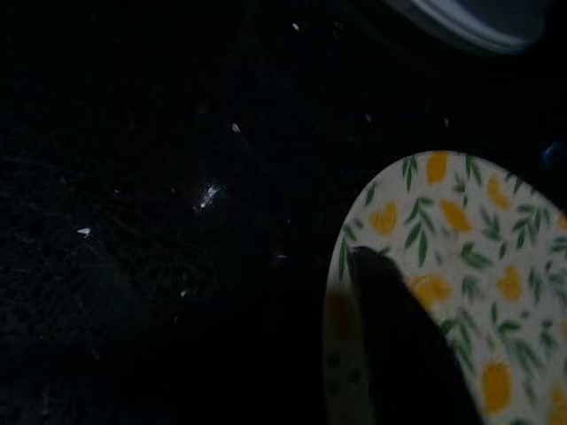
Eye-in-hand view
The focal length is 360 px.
ok so pixel x=86, y=392 and the plate at x=460, y=257, which one is further away from the camera in this shot the plate at x=460, y=257
At what distance from the camera does pixel x=221, y=281 appear? Roughly is fine. 114 mm
Say the depth of pixel x=112, y=275. Roughly is fine. 106 mm
How far are pixel x=540, y=344 and the plate at x=460, y=257 from each other? Roughly is fine. 54 mm
Camera-to-pixel x=74, y=177 range? Roughly is fine. 110 mm
Distance of pixel x=112, y=275 relative to pixel x=221, y=281? Roughly is fine. 32 mm
What's the straight distance from pixel x=86, y=392 over to pixel x=552, y=247? Roughly is fine. 217 mm
